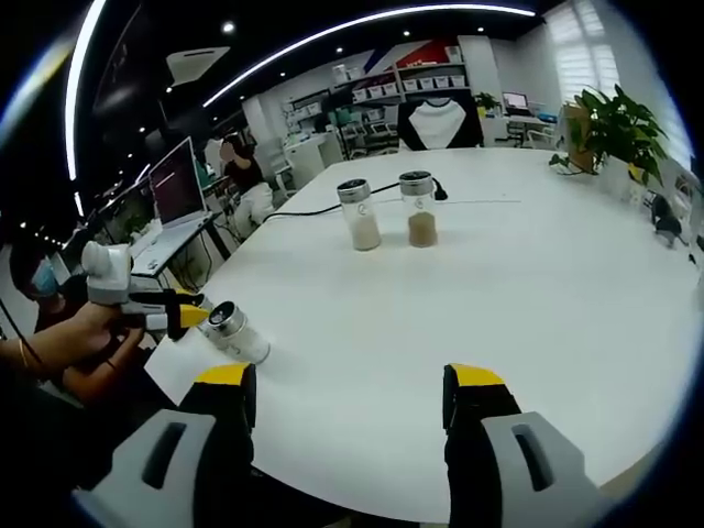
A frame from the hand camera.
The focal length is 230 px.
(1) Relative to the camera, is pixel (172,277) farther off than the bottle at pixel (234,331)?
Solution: Yes
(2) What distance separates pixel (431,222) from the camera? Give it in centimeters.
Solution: Roughly 36.4 centimeters.
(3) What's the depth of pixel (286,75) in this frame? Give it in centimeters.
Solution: Somewhere near 400.3 centimeters.
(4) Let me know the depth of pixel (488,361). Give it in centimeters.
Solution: Somewhere near 19.9 centimeters.
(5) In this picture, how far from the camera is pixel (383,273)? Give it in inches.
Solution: Depth: 14.3 inches.
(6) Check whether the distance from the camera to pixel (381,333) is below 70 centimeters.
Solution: Yes
